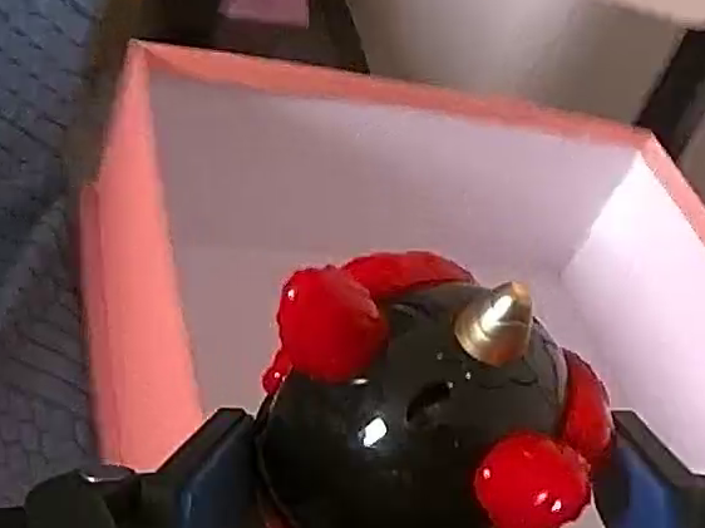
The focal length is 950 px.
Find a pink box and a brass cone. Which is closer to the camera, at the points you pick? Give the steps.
Pink box: at (238, 174), depth ≈ 47.6 cm
Brass cone: at (496, 321), depth ≈ 13.5 cm
Depths: 13.5 < 47.6
Closer to the camera: brass cone
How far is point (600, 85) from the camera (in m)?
0.71
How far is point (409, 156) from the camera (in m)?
0.52
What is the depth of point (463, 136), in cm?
52.0
